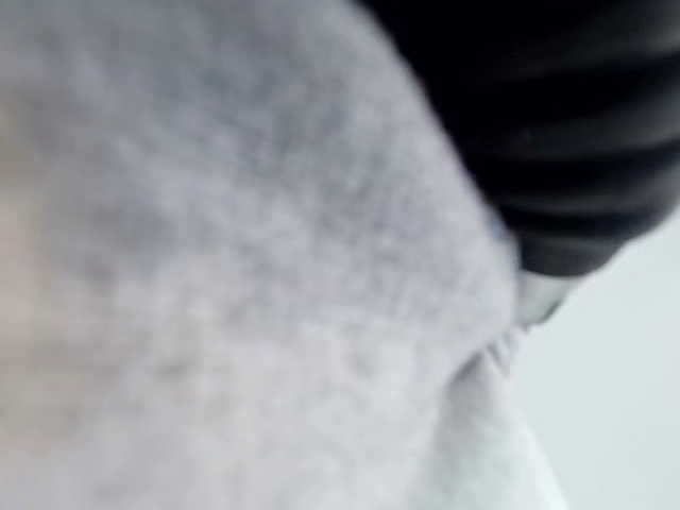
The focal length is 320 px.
Measured from the camera, the closer of pixel 381,243 and pixel 241,459 is pixel 241,459.
The straight-line distance between pixel 622,141 and pixel 359,273 is 7.3 cm.
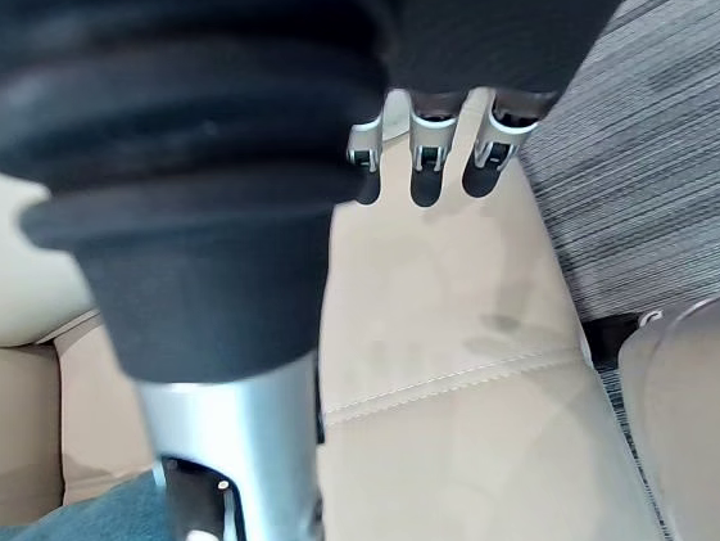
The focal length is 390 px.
Measured from the camera, the closer of pixel 544,249 and pixel 580,366 is pixel 580,366.
The straight-line distance between pixel 580,366 and pixel 544,249 is 8.3 cm.
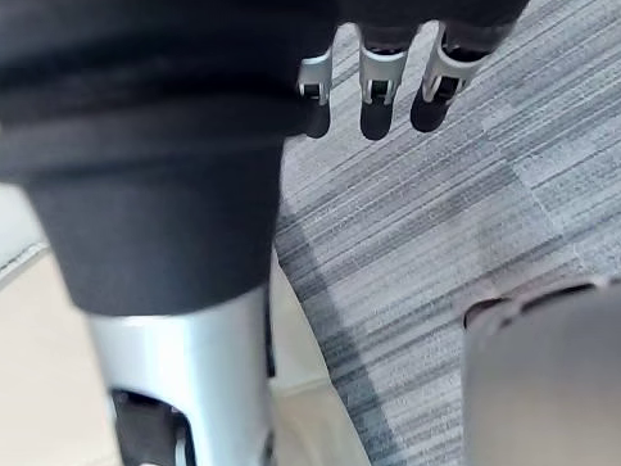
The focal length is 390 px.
Measured from the camera, the closer of pixel 187,117 and pixel 465,203 is pixel 187,117.
The straight-line distance between pixel 439,275 and pixel 187,117 is 57.9 cm.
